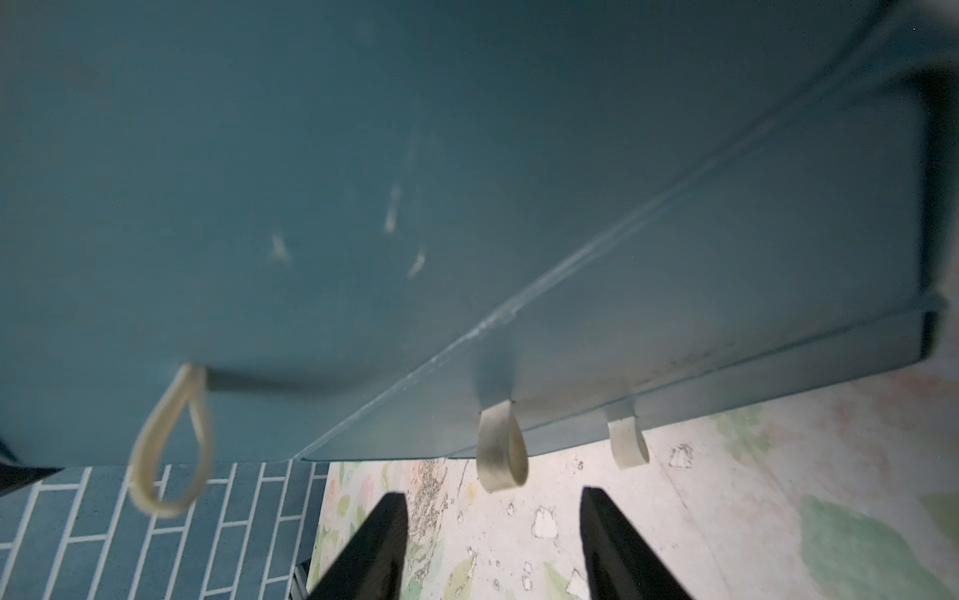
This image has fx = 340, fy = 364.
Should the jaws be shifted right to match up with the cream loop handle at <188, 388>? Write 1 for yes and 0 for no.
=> 0
